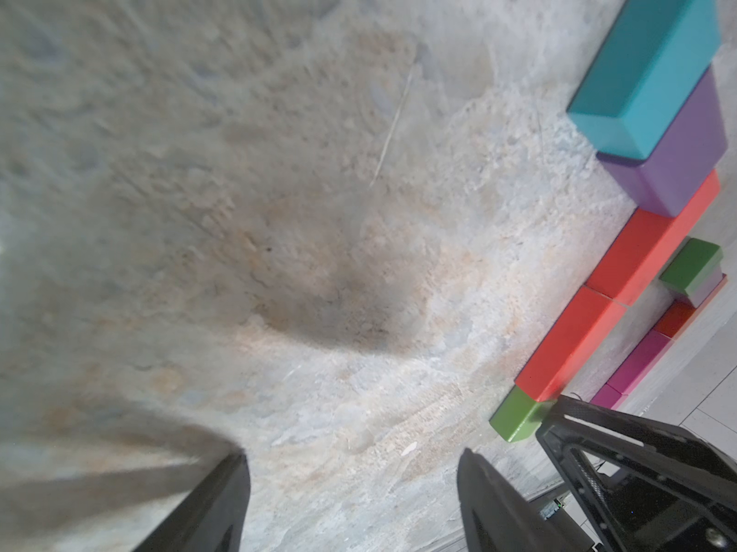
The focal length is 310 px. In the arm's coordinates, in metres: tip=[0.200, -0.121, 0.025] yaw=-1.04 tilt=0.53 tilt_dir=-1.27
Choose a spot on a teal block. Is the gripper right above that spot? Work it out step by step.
Teal block: at (663, 41)
Where the gripper would land: (334, 423)
Offset right in the picture ≈ 0.083 m
Offset up in the picture ≈ 0.100 m
Picture right, in the arm's axes = (cos(yaw), sin(yaw)) = (cos(-1.04), sin(-1.04)) = (0.506, -0.862)
Picture up, in the arm's axes = (-sin(yaw), cos(yaw)) = (0.862, 0.506)
Move = offset right × picture right + offset up × picture up = 0.083 × (0.506, -0.862) + 0.100 × (0.862, 0.506) = (0.128, -0.021) m
New position = tip + move = (0.200, -0.121) + (0.128, -0.021) = (0.328, -0.142) m
Distance to move = √(0.128² + (-0.021)²) = 0.130 m
Lined up (within 0.02 m)? 0.130 ≥ 0.02, so no
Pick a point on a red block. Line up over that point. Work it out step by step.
Red block: at (592, 315)
Where the gripper would land: (334, 423)
Offset right in the picture ≈ 0.132 m
Offset up in the picture ≈ 0.001 m
Picture right, in the arm's axes = (cos(yaw), sin(yaw)) = (cos(-1.04), sin(-1.04)) = (0.506, -0.862)
Picture up, in the arm's axes = (-sin(yaw), cos(yaw)) = (0.862, 0.506)
Move = offset right × picture right + offset up × picture up = 0.132 × (0.506, -0.862) + 0.001 × (0.862, 0.506) = (0.068, -0.113) m
New position = tip + move = (0.200, -0.121) + (0.068, -0.113) = (0.268, -0.234) m
Distance to move = √(0.068² + (-0.113)²) = 0.132 m
Lined up already (within 0.02 m)? 0.132 ≥ 0.02, so no
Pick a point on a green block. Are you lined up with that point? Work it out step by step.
Green block: at (518, 416)
Where the gripper would land: (334, 423)
Offset right in the picture ≈ 0.105 m
Offset up in the picture ≈ -0.056 m (measured parallel to the ground, though from here the point appears above the landing spot)
Picture right, in the arm's axes = (cos(yaw), sin(yaw)) = (cos(-1.04), sin(-1.04)) = (0.506, -0.862)
Picture up, in the arm's axes = (-sin(yaw), cos(yaw)) = (0.862, 0.506)
Move = offset right × picture right + offset up × picture up = 0.105 × (0.506, -0.862) + (-0.056) × (0.862, 0.506) = (0.005, -0.119) m
New position = tip + move = (0.200, -0.121) + (0.005, -0.119) = (0.205, -0.240) m
Distance to move = √(0.005² + (-0.119)²) = 0.119 m
Lined up (within 0.02 m)? 0.119 ≥ 0.02, so no
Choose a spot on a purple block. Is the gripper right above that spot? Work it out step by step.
Purple block: at (653, 346)
Where the gripper would land: (334, 423)
Offset right in the picture ≈ 0.298 m
Offset up in the picture ≈ -0.095 m (measured parallel to the ground, though from here the point appears above the landing spot)
Picture right, in the arm's axes = (cos(yaw), sin(yaw)) = (cos(-1.04), sin(-1.04)) = (0.506, -0.862)
Picture up, in the arm's axes = (-sin(yaw), cos(yaw)) = (0.862, 0.506)
Move = offset right × picture right + offset up × picture up = 0.298 × (0.506, -0.862) + (-0.095) × (0.862, 0.506) = (0.069, -0.305) m
New position = tip + move = (0.200, -0.121) + (0.069, -0.305) = (0.269, -0.426) m
Distance to move = √(0.069² + (-0.305)²) = 0.313 m
Lined up (within 0.02 m)? 0.313 ≥ 0.02, so no
